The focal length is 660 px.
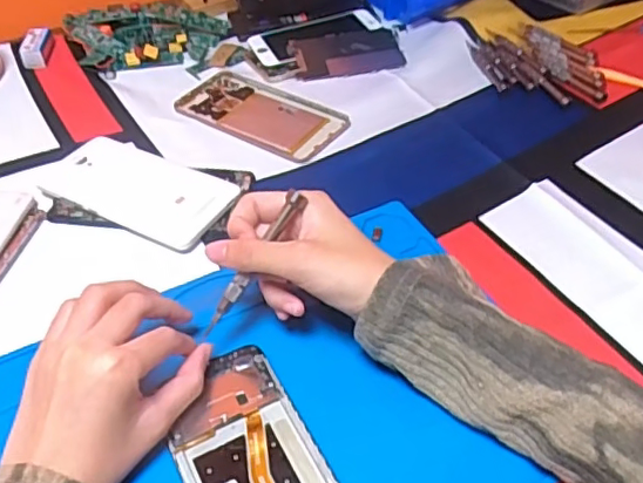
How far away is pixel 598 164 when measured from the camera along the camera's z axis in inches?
20.76

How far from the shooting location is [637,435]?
309mm

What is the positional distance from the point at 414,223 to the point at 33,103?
39.7 cm

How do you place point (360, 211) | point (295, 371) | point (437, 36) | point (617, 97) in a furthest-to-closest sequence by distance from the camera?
point (437, 36) > point (617, 97) > point (360, 211) > point (295, 371)

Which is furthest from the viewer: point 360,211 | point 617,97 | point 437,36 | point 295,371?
point 437,36

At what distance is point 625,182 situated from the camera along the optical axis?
512mm

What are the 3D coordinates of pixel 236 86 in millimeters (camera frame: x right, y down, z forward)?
(-81, -148, 631)

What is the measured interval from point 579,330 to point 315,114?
0.293 m

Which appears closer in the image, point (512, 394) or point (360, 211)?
point (512, 394)

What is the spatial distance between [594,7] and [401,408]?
546mm

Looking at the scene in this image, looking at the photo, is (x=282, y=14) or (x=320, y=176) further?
(x=282, y=14)

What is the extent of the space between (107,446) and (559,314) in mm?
283

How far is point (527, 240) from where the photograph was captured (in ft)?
1.550

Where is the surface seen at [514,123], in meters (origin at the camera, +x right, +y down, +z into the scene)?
(0.167, -0.102, 0.573)

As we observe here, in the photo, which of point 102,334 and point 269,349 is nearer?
point 102,334

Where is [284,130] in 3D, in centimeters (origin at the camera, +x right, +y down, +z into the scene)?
(-3.2, -9.6, 57.5)

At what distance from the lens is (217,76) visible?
645 mm

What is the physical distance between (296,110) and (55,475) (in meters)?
0.376

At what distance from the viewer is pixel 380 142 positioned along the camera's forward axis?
1.868ft

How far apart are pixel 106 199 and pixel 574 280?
1.134ft

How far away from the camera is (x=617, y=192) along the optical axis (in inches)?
19.90

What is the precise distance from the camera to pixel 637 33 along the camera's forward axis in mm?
671

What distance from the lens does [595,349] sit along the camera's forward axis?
0.411m
